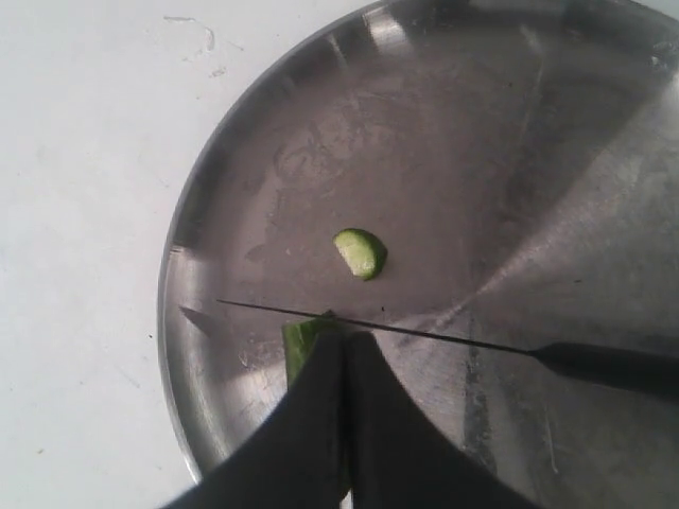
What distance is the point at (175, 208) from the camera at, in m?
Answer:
The point at (175, 208) sits about 0.232 m away.
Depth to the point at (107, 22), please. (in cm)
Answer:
The point at (107, 22) sits about 27.4 cm away.
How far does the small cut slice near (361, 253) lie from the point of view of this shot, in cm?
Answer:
21.8 cm from the camera.
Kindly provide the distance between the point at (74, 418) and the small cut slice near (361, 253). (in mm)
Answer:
My estimate is 150 mm.
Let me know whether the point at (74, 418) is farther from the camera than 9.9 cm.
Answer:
Yes.
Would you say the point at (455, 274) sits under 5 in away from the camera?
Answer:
No.
